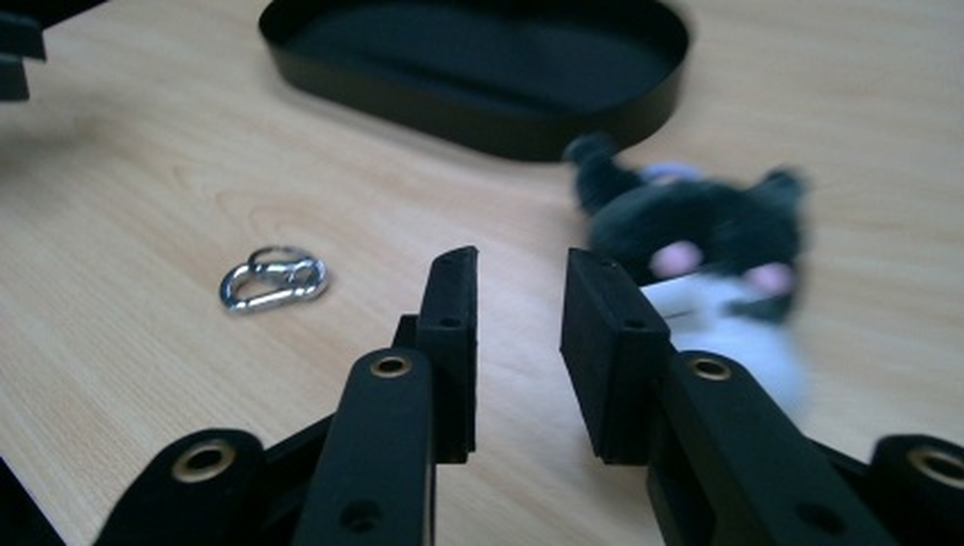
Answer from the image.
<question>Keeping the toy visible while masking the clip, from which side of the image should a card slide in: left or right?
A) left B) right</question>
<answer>A</answer>
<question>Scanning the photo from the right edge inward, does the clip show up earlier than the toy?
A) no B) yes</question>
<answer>A</answer>
